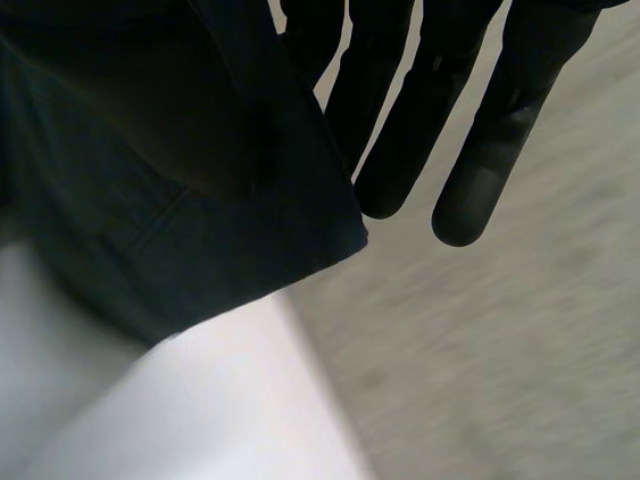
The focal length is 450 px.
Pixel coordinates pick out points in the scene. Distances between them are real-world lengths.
distance the point at (611, 329) to the point at (356, 430): 34.4 centimetres
distance the point at (305, 420) to the point at (229, 391): 12.4 centimetres
distance the point at (464, 207) to the point at (163, 455): 31.9 centimetres
the point at (464, 207) vs the point at (611, 329) nearer: The point at (464, 207)
depth of the point at (356, 430): 62.4 centimetres
the point at (305, 420) depth value: 51.9 centimetres
the point at (163, 455) camera distance: 33.9 centimetres
